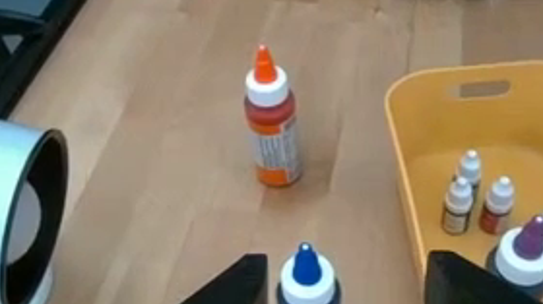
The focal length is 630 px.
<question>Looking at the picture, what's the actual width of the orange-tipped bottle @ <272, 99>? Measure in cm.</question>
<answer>Somewhere near 3.2cm.</answer>
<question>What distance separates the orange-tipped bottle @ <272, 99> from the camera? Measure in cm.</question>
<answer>Its depth is about 41.5cm.</answer>
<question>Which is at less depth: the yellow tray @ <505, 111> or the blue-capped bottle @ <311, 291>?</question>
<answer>The blue-capped bottle is in front.</answer>
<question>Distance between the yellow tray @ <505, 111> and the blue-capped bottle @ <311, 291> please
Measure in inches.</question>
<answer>Somewhere around 9.1in.</answer>
